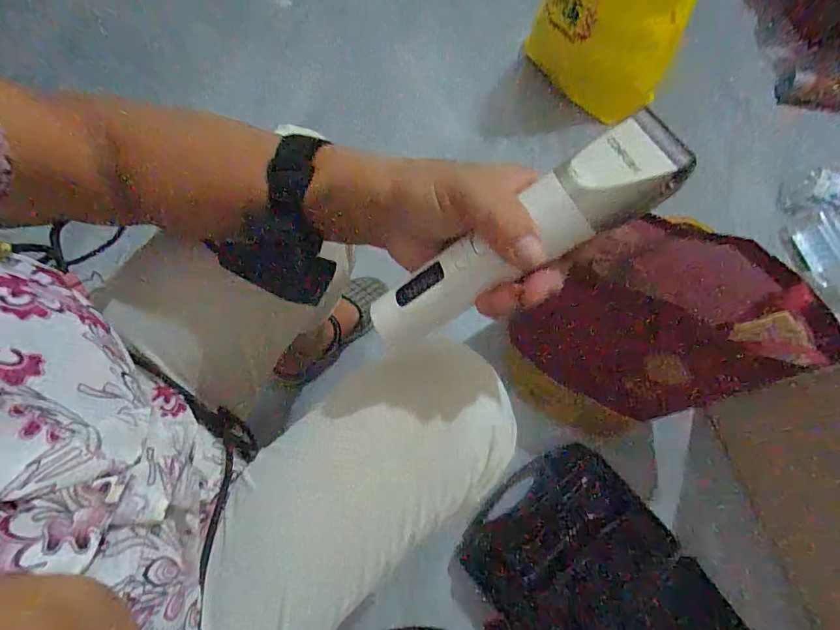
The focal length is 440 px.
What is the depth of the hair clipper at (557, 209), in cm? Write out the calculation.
Endpoints: (384, 337), (674, 133)
Actual span ≈ 19.0 cm
Span in the image = √((674 - 384)² + (337 - 133)²) = 355 px
Depth = focal length · actual span / span in the image = 440 · 19.0 / 355 = 23.5 cm
